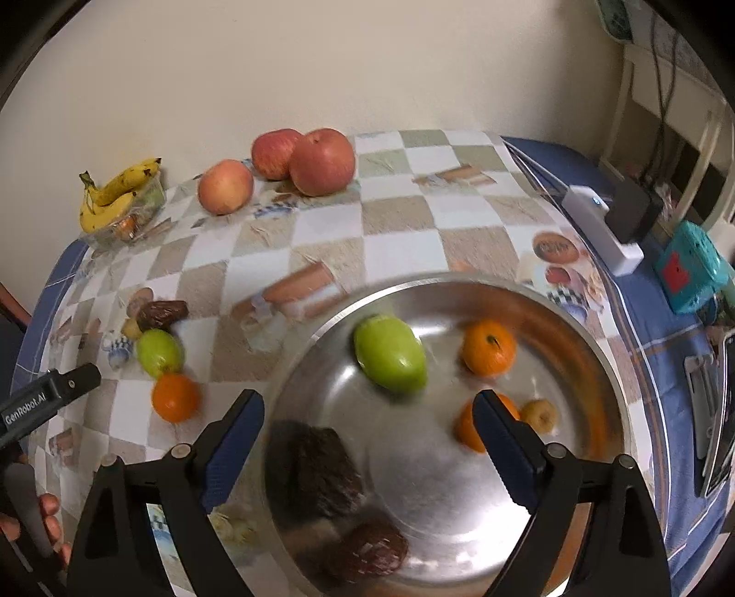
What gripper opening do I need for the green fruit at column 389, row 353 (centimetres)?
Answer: Maybe 3.8 cm.
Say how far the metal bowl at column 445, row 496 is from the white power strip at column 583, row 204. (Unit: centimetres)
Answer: It comes to 31.3 cm.
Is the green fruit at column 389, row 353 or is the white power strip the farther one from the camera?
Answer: The more distant is the white power strip.
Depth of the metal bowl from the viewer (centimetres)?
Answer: It's about 14.0 cm away.
